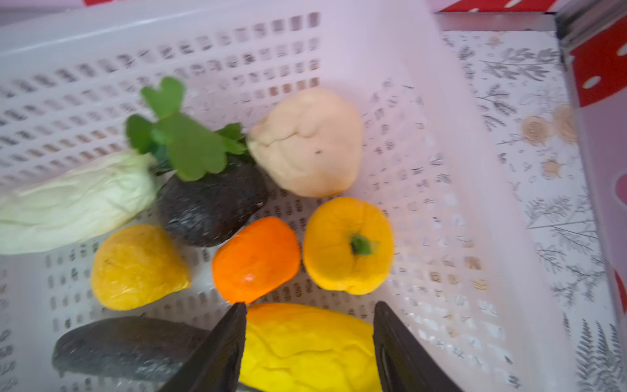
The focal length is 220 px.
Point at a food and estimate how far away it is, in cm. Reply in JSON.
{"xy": [349, 238], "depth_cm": 14.0}
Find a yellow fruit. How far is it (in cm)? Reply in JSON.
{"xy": [140, 270], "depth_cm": 14.4}
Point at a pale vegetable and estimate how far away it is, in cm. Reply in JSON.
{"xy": [53, 214], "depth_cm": 14.7}
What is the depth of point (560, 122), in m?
0.226
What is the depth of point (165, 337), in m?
0.154
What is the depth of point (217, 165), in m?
0.130
